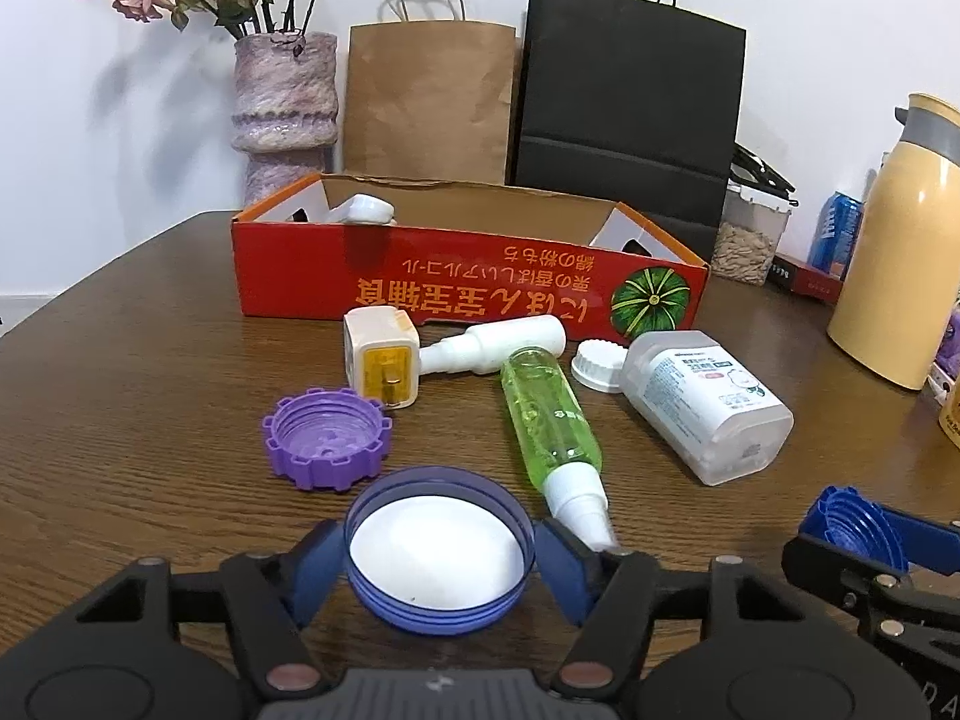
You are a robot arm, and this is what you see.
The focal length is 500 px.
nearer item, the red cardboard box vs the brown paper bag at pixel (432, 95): red cardboard box
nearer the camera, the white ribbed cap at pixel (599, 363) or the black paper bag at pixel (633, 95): white ribbed cap
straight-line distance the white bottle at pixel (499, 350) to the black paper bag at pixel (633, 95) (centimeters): 38.9
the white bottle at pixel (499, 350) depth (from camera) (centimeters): 27.5
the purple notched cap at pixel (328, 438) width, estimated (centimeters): 5.2
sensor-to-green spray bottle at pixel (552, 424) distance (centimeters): 20.4
